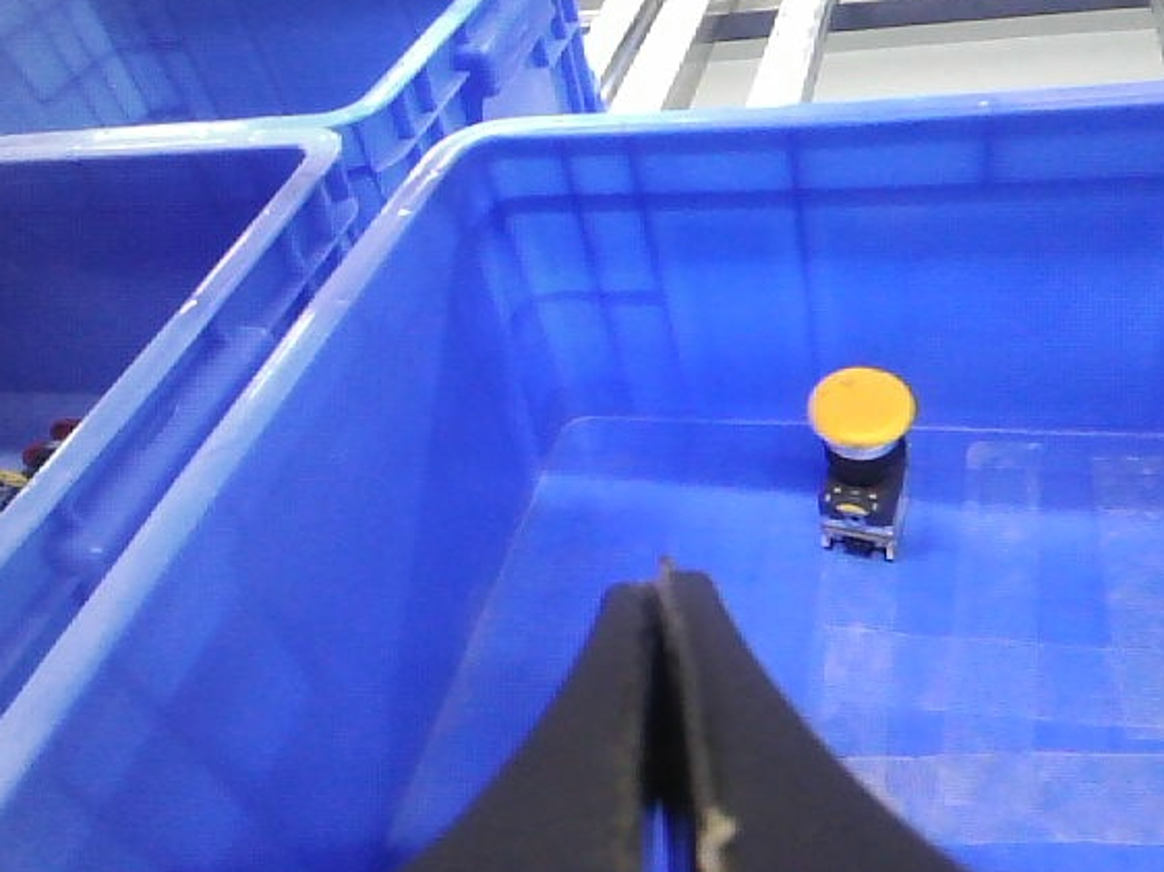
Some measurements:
Does a 0.08 m opening suffice to grasp the orange-yellow domed button at (860, 409) across its width? Write 1 for yes and 0 for no.
=> 1
What's the distance from my viewpoint to the orange-yellow domed button at (860, 409)? Measure in metres. Answer in a sentence.
=> The distance between the lens and the orange-yellow domed button at (860, 409) is 0.360 m.
how far is it the orange-yellow domed button at (860, 409) to the deep blue ribbed plastic crate at (537, 394)
Measure in metres. Answer in a sentence.
=> The Euclidean distance from the orange-yellow domed button at (860, 409) to the deep blue ribbed plastic crate at (537, 394) measures 0.159 m.
